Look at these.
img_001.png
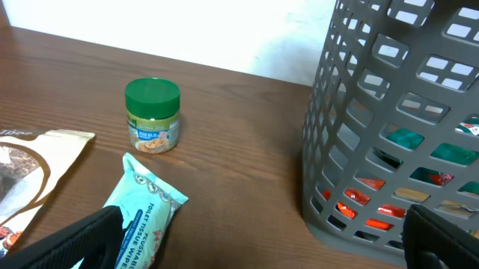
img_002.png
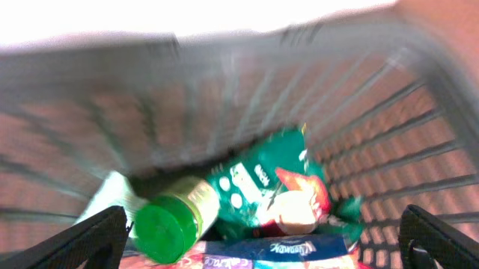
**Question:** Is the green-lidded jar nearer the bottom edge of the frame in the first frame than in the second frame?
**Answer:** no

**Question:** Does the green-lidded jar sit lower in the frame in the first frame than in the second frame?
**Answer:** no

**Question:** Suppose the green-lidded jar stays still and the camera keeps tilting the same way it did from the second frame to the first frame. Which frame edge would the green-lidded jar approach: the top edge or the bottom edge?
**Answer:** the top edge

